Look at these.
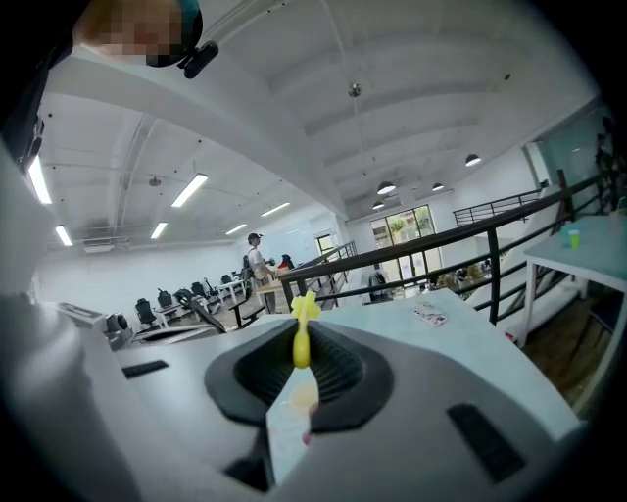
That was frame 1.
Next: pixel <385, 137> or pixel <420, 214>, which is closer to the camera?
Pixel <385, 137> is nearer.
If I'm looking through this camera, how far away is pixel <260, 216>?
Maybe 5.87 m.
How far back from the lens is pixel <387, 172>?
It's roughly 4.98 m from the lens.
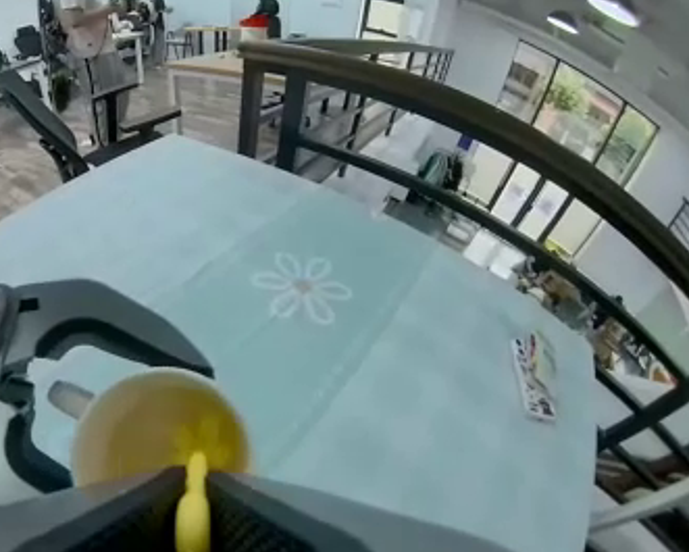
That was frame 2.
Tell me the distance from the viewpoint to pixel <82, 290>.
Around 0.11 m.
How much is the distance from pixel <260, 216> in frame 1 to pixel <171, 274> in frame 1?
I get 3.97 m.
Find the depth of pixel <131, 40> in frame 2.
Its depth is about 3.36 m.
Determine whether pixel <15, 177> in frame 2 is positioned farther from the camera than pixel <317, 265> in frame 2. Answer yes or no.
yes
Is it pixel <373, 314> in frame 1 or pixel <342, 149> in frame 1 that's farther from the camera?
Pixel <342, 149> in frame 1.
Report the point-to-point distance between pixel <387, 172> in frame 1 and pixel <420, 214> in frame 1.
2.27 m
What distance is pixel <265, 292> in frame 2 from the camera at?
The camera is 0.48 m from pixel <265, 292> in frame 2.
